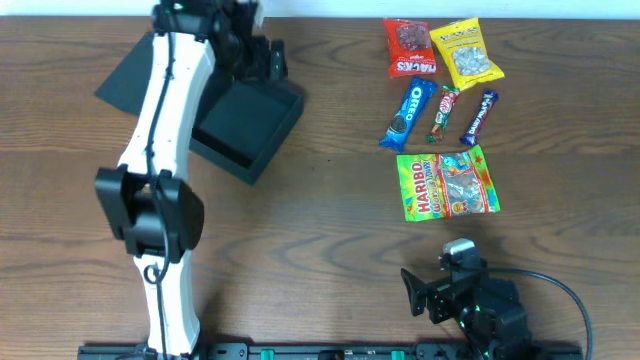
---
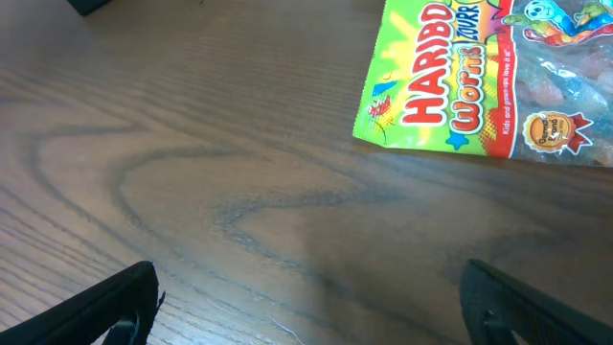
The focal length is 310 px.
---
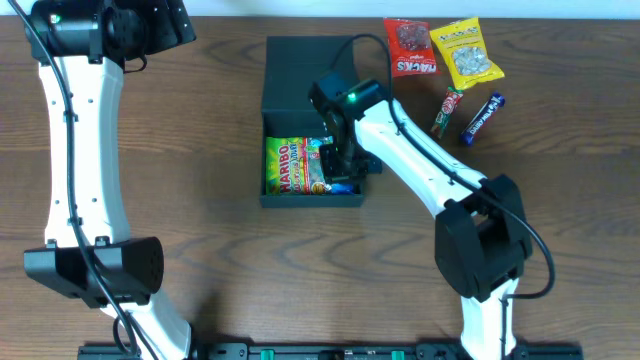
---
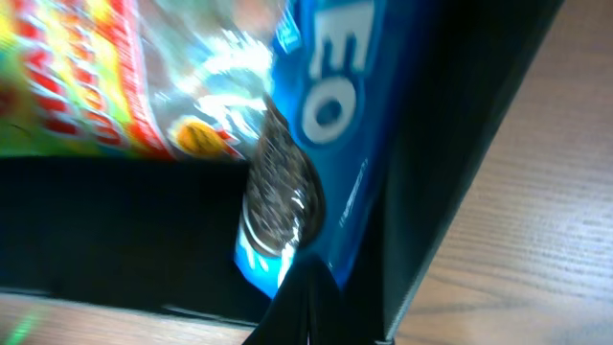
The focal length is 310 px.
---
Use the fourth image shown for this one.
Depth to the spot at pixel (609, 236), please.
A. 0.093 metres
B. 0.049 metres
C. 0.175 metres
C

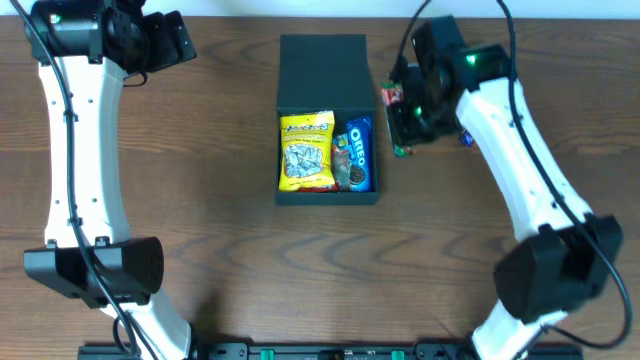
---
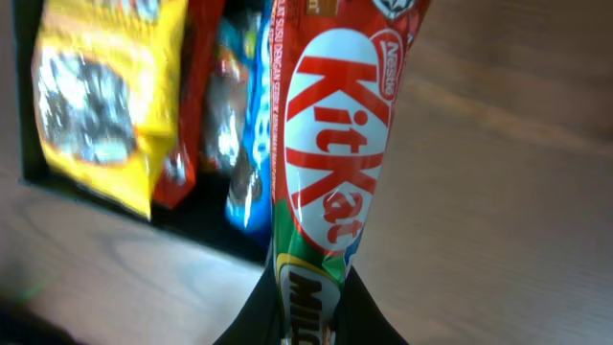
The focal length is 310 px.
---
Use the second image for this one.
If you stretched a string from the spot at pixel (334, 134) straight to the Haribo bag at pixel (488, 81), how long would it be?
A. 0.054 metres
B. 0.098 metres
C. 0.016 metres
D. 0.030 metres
B

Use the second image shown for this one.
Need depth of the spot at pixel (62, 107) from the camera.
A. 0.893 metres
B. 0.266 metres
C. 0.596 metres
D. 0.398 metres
B

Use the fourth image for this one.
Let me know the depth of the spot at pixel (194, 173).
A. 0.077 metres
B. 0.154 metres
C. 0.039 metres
B

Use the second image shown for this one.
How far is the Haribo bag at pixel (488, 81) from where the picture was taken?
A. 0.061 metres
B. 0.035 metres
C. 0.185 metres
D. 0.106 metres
C

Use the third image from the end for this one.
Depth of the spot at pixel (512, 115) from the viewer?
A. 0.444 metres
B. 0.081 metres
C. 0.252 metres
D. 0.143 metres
D

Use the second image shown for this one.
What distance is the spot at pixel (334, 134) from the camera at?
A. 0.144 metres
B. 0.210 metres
B

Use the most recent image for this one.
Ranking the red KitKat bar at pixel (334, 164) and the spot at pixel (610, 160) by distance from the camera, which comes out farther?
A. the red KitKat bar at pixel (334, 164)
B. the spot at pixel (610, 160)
B

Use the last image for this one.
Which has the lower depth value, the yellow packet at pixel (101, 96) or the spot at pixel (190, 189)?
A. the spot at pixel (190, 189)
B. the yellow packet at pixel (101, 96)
B

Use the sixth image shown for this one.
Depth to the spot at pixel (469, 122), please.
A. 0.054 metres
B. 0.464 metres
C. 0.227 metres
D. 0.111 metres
C

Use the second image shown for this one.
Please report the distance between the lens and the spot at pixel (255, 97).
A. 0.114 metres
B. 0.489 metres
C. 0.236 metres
C

